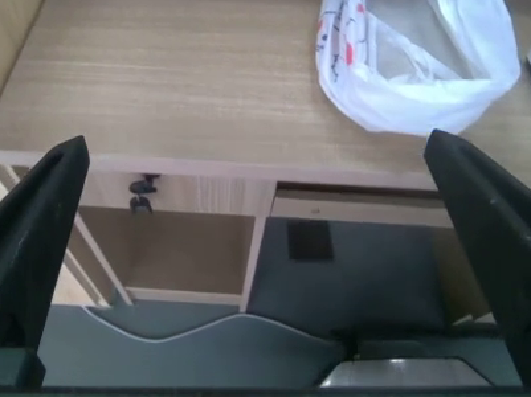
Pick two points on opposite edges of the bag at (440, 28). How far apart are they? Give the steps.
Real span ≈ 20.6 cm
Edge pixels: (318, 28), (513, 28)
Span in pixels = 513 - 318 = 195 px
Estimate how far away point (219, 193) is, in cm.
52.3
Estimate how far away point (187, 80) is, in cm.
50.4
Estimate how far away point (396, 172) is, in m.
0.442
